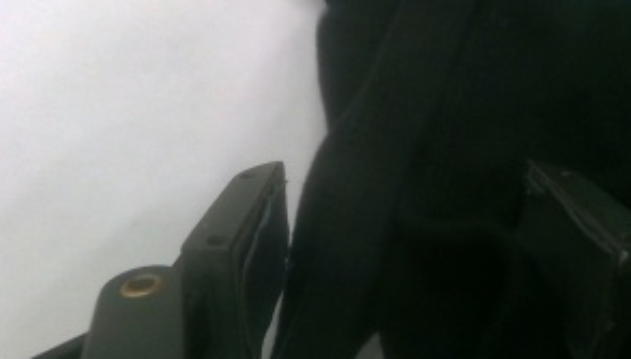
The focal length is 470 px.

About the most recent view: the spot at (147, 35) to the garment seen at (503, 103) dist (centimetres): 11.7
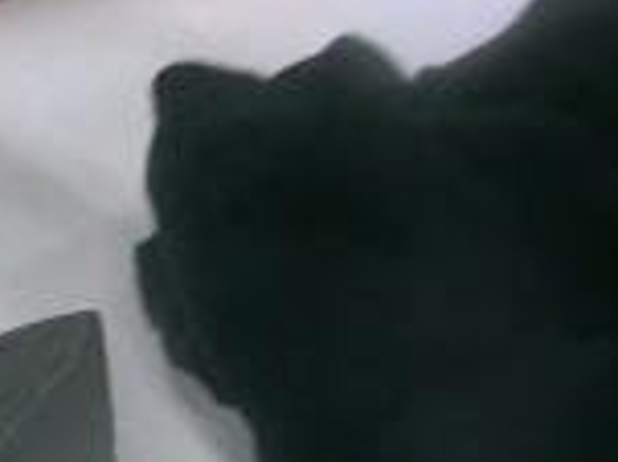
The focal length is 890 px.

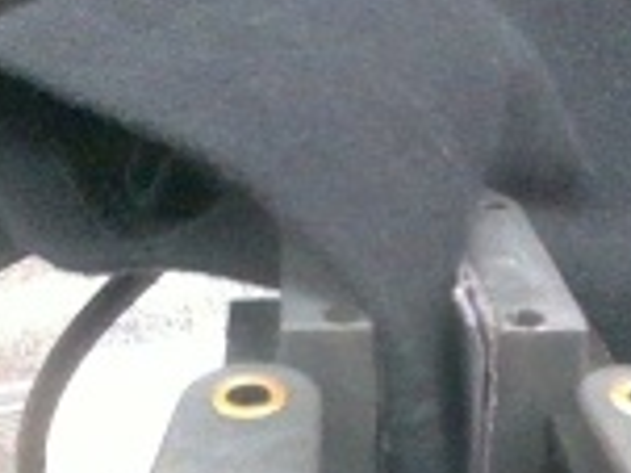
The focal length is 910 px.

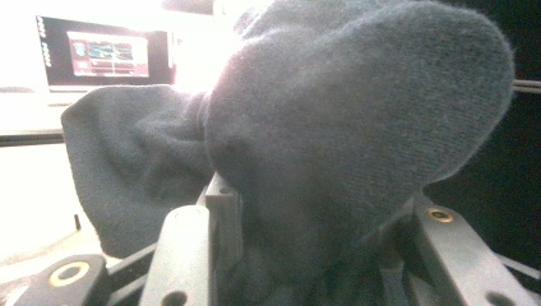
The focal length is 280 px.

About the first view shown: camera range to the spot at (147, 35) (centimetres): 16.0
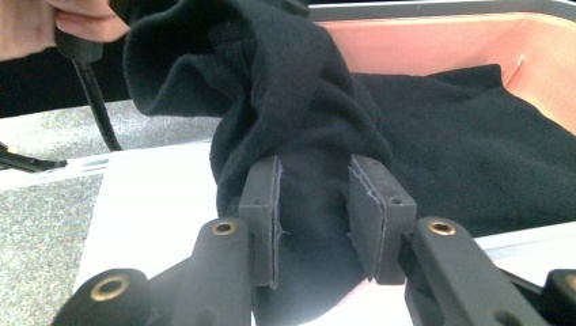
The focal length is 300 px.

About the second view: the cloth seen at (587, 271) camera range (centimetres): 15.6
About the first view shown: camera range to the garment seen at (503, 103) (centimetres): 12.6
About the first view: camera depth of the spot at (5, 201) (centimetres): 13.5
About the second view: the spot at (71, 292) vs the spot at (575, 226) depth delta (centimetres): 7.3
